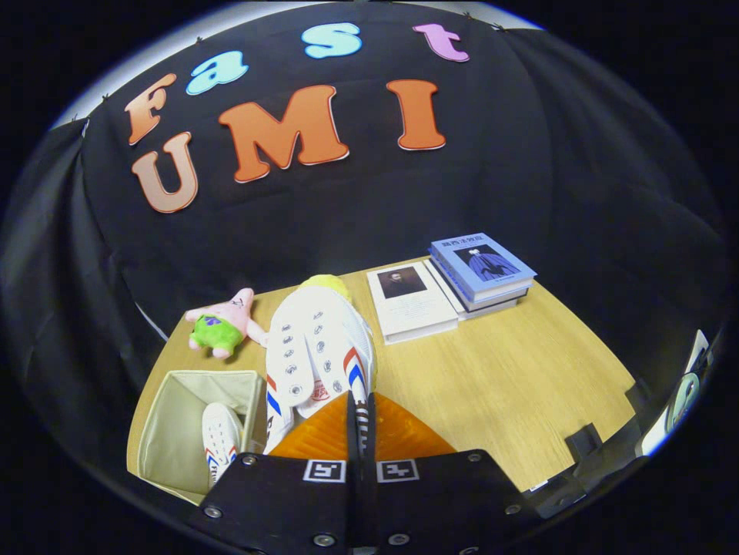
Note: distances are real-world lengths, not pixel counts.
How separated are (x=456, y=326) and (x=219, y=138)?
909mm

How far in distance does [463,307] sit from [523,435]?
1.066ft

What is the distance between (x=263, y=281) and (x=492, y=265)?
2.453ft

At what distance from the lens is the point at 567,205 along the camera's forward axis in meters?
0.70

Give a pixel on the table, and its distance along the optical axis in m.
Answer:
(517, 370), 0.367 m

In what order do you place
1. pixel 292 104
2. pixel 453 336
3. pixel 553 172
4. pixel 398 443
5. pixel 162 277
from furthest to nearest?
1. pixel 162 277
2. pixel 553 172
3. pixel 292 104
4. pixel 453 336
5. pixel 398 443

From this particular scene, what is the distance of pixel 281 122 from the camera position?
23.21 inches

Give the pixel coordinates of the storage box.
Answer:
(171, 432)

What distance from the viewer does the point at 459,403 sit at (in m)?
0.34

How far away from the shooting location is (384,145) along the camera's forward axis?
2.233 feet

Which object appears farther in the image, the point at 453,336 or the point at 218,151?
the point at 218,151

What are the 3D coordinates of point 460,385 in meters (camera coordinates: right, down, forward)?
(0.157, 0.207, 0.373)

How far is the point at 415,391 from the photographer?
379 millimetres

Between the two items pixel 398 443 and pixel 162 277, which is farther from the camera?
pixel 162 277

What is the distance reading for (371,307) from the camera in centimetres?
61.6

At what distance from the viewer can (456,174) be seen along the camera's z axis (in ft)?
2.48

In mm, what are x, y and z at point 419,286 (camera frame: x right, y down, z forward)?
(122, 24, 602)

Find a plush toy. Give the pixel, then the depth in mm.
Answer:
(223, 320), 504 mm

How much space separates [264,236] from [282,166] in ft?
0.89

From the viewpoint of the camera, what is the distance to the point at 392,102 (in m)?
0.60
